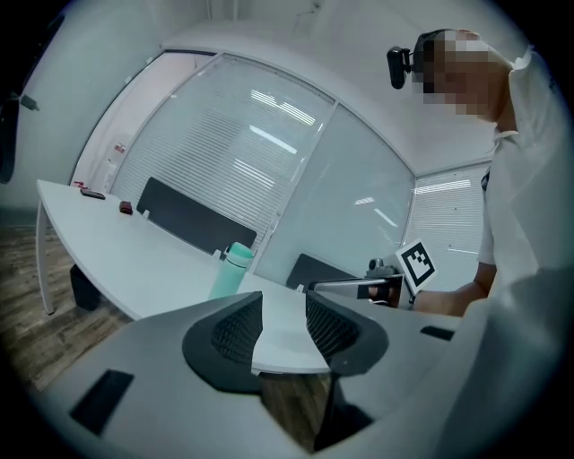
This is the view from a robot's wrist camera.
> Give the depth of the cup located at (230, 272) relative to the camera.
30.5 centimeters
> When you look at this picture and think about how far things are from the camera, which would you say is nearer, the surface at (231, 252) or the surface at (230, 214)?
the surface at (231, 252)
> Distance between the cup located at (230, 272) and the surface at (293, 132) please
103.0 centimeters
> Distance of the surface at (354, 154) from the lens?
103.1 centimeters
